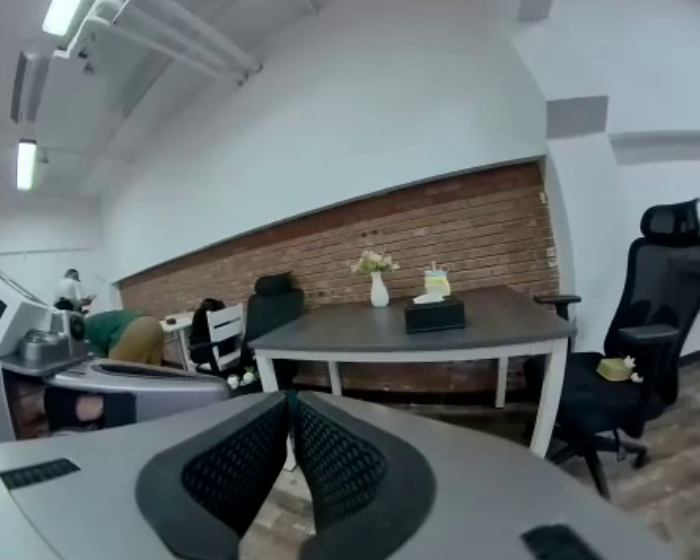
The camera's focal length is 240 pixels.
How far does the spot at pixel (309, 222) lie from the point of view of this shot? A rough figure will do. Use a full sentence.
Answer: From where the picture was taken, the spot at pixel (309, 222) is about 165 centimetres away.
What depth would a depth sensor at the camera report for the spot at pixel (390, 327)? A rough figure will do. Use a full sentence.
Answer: The photo places the spot at pixel (390, 327) at a depth of 96 centimetres.
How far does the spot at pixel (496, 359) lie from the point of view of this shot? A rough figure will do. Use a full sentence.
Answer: Seen from the camera, the spot at pixel (496, 359) lies at a depth of 140 centimetres.
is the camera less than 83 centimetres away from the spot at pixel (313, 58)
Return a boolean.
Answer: False
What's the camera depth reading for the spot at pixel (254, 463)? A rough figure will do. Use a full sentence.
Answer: Measured from the camera, the spot at pixel (254, 463) is 8 centimetres away.
